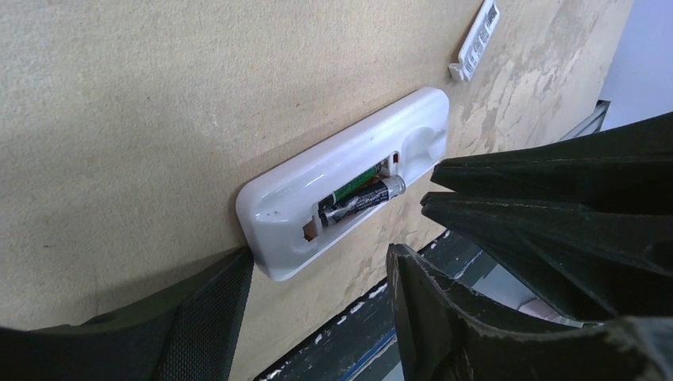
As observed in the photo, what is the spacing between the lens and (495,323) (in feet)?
0.231

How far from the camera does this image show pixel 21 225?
0.091 m

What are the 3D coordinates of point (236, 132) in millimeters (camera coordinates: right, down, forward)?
(-39, -22, 126)

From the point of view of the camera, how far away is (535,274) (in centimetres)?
14.4

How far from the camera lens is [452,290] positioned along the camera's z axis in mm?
95

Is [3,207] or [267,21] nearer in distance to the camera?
[3,207]

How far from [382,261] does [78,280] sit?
175 millimetres

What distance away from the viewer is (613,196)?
120 mm

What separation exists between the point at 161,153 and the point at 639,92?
72.1 cm

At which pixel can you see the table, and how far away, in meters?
[119, 119], 0.098 meters

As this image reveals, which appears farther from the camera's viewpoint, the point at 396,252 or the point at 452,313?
the point at 396,252

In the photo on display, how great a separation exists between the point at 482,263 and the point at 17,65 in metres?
0.412

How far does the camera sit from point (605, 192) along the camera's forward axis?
0.395ft

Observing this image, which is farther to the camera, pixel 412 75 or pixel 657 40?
pixel 657 40

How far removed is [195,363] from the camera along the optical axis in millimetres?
90

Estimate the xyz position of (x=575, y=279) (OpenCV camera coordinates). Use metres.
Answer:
(0.086, 0.032, 0.125)

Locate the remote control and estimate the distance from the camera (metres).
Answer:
(333, 147), 0.144 metres

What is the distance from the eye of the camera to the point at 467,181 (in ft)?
0.485
